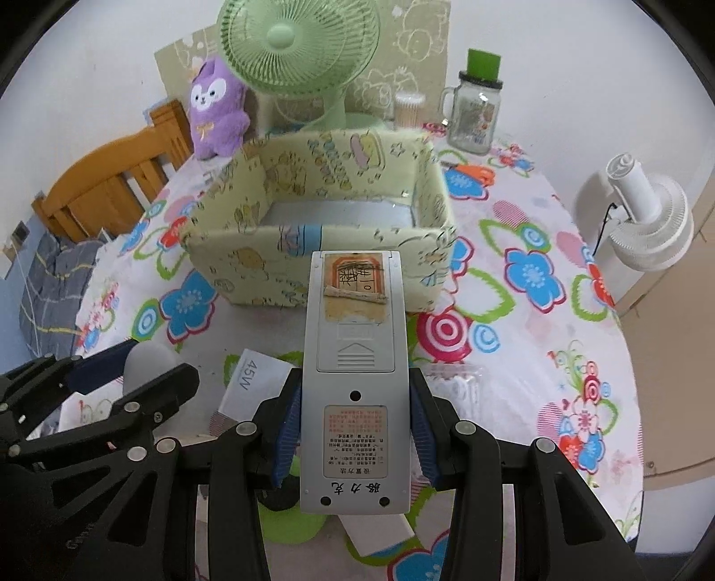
| closest between the surface at <392, 498> and the surface at <552, 227> | the surface at <392, 498> |
| closest between the surface at <439, 482> and the surface at <153, 151> | the surface at <439, 482> |
| closest between the surface at <592, 305> and the surface at <527, 418> | the surface at <527, 418> |
